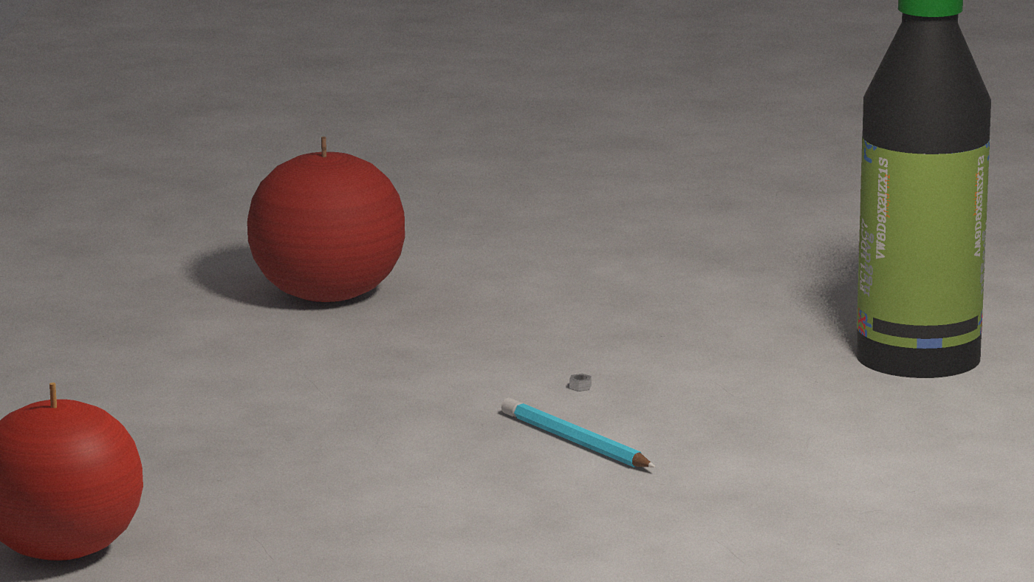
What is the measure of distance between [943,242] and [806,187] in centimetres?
32.4

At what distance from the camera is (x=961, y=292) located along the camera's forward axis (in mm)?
1423

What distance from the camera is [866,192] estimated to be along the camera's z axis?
1423mm

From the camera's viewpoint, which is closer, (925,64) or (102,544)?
(102,544)

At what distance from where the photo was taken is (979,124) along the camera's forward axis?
140.2 centimetres

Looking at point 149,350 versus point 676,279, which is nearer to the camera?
point 149,350

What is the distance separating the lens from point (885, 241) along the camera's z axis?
4.652 feet

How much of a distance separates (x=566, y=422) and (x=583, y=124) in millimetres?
530

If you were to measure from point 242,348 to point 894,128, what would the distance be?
337 millimetres

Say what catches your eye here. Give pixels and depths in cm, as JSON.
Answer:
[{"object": "bottle", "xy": [923, 200], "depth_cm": 140.4}]

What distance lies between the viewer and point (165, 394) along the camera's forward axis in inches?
55.95

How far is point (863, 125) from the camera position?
1421 millimetres

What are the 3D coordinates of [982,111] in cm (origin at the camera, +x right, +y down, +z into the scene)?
(21.6, -8.3, 140.2)

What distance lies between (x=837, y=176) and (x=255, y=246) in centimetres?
39.3

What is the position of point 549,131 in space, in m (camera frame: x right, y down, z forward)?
(0.020, -0.097, 1.850)

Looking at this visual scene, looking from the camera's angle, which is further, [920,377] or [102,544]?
[920,377]

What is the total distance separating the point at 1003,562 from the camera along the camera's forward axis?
1.226 metres

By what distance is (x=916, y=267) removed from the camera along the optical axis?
141.4 centimetres
